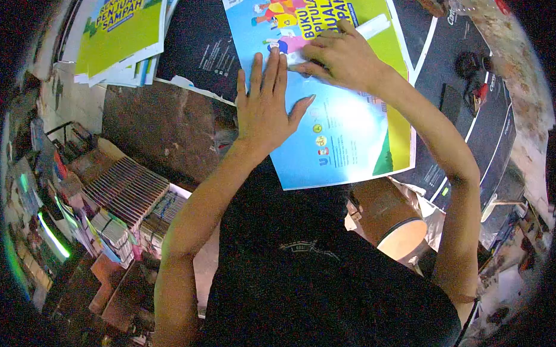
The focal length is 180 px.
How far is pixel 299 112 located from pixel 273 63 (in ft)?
0.310

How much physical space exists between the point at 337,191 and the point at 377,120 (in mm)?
192

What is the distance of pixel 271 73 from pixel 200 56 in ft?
0.456

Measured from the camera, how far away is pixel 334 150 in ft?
1.104

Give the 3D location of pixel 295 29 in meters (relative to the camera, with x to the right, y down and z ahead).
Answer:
(0.028, -0.241, 0.235)

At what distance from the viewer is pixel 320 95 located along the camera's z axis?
0.953ft

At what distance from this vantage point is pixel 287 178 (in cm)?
38.5

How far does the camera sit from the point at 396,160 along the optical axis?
33.8 centimetres

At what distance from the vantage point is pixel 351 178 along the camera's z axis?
1.211 feet

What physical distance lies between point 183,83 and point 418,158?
528 mm

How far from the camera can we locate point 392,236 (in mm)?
809

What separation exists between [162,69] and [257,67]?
0.196m

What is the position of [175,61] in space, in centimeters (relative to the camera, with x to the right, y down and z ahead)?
(-19.5, -21.0, 25.8)

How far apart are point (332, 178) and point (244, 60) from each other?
0.287 metres

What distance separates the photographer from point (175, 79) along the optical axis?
0.900ft

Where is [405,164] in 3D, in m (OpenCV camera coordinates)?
(0.290, -0.018, 0.344)

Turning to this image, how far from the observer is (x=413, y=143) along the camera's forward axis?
1.044 ft

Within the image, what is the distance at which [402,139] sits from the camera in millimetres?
314
